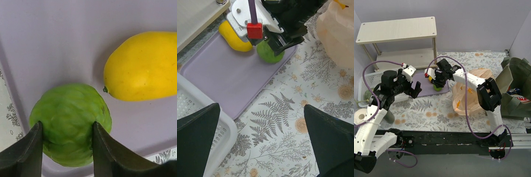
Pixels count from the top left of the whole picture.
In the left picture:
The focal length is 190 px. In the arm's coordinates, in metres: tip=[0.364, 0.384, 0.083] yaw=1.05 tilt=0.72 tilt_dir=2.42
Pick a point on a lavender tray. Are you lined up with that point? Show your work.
Lavender tray: pixel (76, 30)
Spot straight below the gripper: (69, 127)
Gap right in the image ≈ 0.017 m
Gap up in the image ≈ 0.086 m
Image right, in the arm's axes = (cos(yaw), sin(yaw)) = (cos(1.05), sin(1.05)) = (0.498, 0.867)
Image up, in the arm's axes = (-sin(yaw), cos(yaw)) = (-0.867, 0.498)
Move = gap right × image right + gap up × image up = 0.017 × (0.498, 0.867) + 0.086 × (-0.867, 0.498) = (-0.066, 0.058) m
New position = tip + move = (0.364, 0.384) + (-0.066, 0.058) = (0.298, 0.442) m
Length of the move = √((-0.066)² + 0.058²) = 0.088 m
Lined up (within 0.02 m)? 0.088 ≥ 0.02, so no
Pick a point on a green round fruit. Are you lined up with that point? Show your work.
Green round fruit: pixel (70, 106)
Spot straight below the gripper: (69, 127)
Gap right in the image ≈ 0.000 m
Gap up in the image ≈ 0.017 m
Image right, in the arm's axes = (cos(yaw), sin(yaw)) = (cos(1.05), sin(1.05)) = (0.498, 0.867)
Image up, in the arm's axes = (-sin(yaw), cos(yaw)) = (-0.867, 0.498)
Move = gap right × image right + gap up × image up = 0.000 × (0.498, 0.867) + 0.017 × (-0.867, 0.498) = (-0.015, 0.008) m
New position = tip + move = (0.364, 0.384) + (-0.015, 0.008) = (0.349, 0.392) m
Length of the move = √((-0.015)² + 0.008²) = 0.017 m
Lined up (within 0.02 m)? 0.017 < 0.02, so yes
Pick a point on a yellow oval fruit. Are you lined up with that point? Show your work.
Yellow oval fruit: pixel (158, 64)
Spot straight below the gripper: (69, 127)
Gap right in the image ≈ 0.077 m
Gap up in the image ≈ 0.050 m
Image right, in the arm's axes = (cos(yaw), sin(yaw)) = (cos(1.05), sin(1.05)) = (0.498, 0.867)
Image up, in the arm's axes = (-sin(yaw), cos(yaw)) = (-0.867, 0.498)
Move = gap right × image right + gap up × image up = 0.077 × (0.498, 0.867) + 0.050 × (-0.867, 0.498) = (-0.005, 0.092) m
New position = tip + move = (0.364, 0.384) + (-0.005, 0.092) = (0.359, 0.476) m
Length of the move = √((-0.005)² + 0.092²) = 0.092 m
Lined up (within 0.02 m)? 0.092 ≥ 0.02, so no
